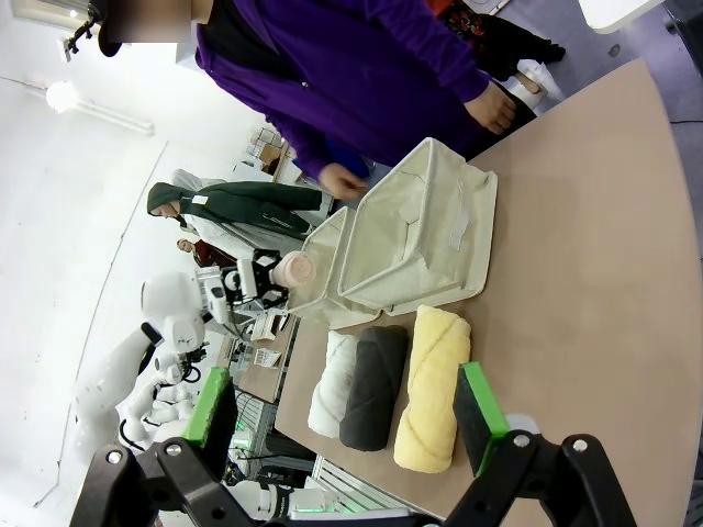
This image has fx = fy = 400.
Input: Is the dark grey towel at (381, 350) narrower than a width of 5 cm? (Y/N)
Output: N.
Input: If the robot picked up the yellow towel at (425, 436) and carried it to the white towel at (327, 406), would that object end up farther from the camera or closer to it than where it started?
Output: farther
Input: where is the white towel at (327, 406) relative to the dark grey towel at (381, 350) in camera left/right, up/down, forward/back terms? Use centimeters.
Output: 9.6 to the left, then 13.0 down, then 9.0 forward
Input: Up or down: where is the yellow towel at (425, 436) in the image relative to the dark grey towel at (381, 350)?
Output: down
